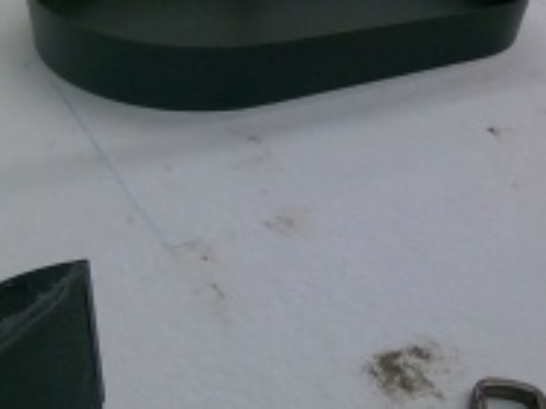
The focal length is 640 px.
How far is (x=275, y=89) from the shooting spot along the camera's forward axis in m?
0.296

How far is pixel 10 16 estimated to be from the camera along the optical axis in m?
0.348

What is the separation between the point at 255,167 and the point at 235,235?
0.043 meters

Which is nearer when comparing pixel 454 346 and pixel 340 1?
pixel 454 346

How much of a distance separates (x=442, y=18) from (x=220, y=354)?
0.221 metres

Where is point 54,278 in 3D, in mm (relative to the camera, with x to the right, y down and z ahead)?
(-28, 10, 83)

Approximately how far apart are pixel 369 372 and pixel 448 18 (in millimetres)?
213

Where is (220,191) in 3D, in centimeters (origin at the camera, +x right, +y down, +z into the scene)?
(-1.9, -0.5, 24.5)

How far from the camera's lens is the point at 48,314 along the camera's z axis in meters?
0.076

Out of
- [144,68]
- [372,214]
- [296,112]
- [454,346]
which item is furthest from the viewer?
[296,112]

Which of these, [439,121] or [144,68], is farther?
[439,121]

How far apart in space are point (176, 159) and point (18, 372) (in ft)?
0.634

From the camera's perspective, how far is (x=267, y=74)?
0.945 ft

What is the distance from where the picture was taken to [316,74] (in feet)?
0.992

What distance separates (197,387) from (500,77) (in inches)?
10.07

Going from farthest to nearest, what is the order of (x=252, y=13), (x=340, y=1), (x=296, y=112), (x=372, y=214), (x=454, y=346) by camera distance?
(x=340, y=1) > (x=252, y=13) > (x=296, y=112) > (x=372, y=214) > (x=454, y=346)

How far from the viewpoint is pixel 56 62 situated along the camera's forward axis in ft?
0.980

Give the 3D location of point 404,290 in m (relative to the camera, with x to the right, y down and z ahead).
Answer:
(0.045, 0.029, 0.211)

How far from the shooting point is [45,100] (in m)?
0.285

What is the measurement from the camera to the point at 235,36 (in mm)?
350

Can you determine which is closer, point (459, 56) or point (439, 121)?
point (439, 121)

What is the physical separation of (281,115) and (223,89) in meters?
0.029

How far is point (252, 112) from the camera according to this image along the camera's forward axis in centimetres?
29.3
